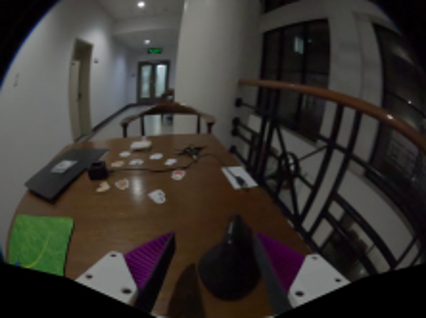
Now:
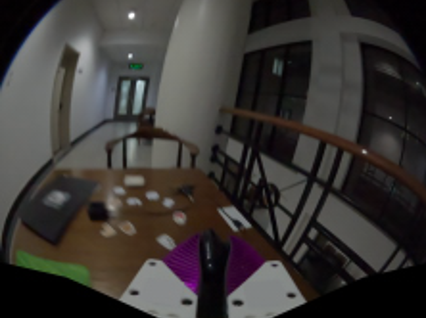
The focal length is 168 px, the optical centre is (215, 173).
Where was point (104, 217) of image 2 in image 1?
[104, 176]
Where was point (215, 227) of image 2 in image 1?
[215, 183]
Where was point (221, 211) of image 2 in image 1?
[225, 170]
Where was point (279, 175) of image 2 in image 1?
[305, 153]
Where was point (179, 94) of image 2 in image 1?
[195, 70]
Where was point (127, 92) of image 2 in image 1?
[148, 77]
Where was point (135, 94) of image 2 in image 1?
[156, 78]
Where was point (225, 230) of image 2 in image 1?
[225, 188]
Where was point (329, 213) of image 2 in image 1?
[354, 195]
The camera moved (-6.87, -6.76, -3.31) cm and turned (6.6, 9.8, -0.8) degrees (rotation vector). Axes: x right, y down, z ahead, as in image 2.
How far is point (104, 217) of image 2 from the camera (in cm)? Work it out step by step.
In image 1: (104, 176)
Lens distortion: too large to triangulate
Depth ≈ 33.6 cm
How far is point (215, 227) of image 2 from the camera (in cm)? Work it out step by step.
In image 1: (215, 183)
Lens distortion: small
Without the rotation = (215, 183) rotated by (-6.6, -9.8, 0.8) degrees = (185, 203)
Shift in x = 185 - 215 = -30 px
Pixels from centre = 185 - 215 = -30 px
Depth = (focal length · move right - pixels from centre · move ahead) / shift = (168 · (-6.87) - (-30) · (-3.31)) / (-30) = (-1154.16 - 99.3) / (-30) = -1253.46 / (-30) = 41.8 cm
